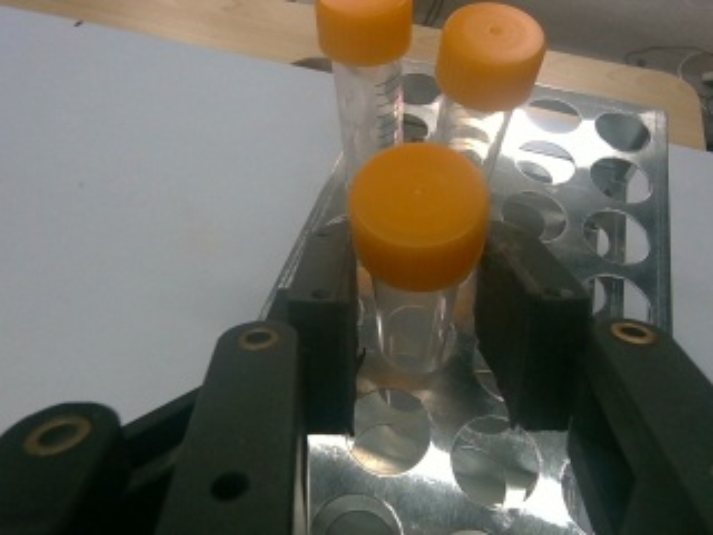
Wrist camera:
To drag a selection box from the center of the orange cap located at <417, 203> to the center of the orange-capped tube located at <364, 27> in top-origin pixel coordinates, would the y displacement be positive or negative?
negative
Would a camera move just long enough to touch the orange cap located at <417, 203> be too short to touch the orange-capped tube located at <364, 27>?
yes
If two balls were rolled at equal speed straight from the camera, one to the orange-capped tube located at <364, 27> and one to the orange cap located at <417, 203>, which object would be hit later, the orange-capped tube located at <364, 27> or the orange cap located at <417, 203>?
the orange-capped tube
